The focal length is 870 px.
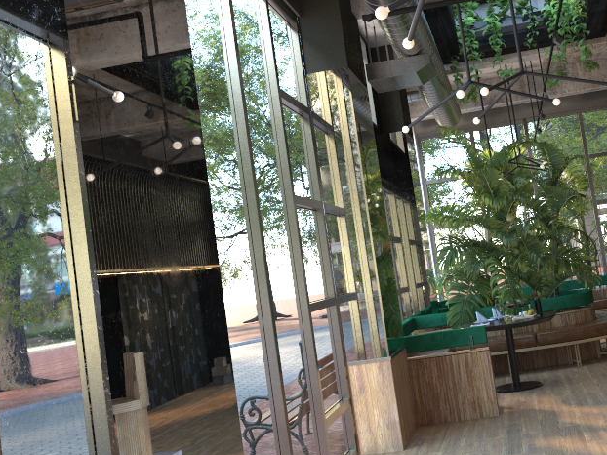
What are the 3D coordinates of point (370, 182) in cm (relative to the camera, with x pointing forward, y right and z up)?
(769, 60, 40)

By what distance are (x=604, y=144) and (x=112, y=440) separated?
44.9 feet

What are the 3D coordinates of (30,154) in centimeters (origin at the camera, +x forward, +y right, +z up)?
(257, -77, 21)

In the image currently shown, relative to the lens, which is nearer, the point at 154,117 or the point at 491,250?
the point at 154,117

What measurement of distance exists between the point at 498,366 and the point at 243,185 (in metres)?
6.38

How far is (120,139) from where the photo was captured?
279cm

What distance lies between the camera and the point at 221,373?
335 cm

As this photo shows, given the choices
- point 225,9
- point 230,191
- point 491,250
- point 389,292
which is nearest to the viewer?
point 230,191

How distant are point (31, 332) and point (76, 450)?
1.16 ft

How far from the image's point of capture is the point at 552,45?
7577mm

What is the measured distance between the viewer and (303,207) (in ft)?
22.8

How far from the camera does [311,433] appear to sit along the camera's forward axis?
244 inches

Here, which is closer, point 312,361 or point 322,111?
point 312,361

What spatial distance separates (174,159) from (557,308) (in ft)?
27.7

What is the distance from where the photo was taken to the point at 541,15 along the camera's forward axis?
10587mm

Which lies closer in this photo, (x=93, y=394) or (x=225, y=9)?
(x=93, y=394)

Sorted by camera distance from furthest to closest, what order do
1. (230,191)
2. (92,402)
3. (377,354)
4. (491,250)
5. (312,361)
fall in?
(491,250)
(377,354)
(312,361)
(230,191)
(92,402)

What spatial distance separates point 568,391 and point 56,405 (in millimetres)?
7149

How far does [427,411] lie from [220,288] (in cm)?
516

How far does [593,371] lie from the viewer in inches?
381

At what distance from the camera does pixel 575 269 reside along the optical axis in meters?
11.3

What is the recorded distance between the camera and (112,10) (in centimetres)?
287

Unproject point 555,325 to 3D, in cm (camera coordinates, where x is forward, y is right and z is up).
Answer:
(1070, 318, -124)
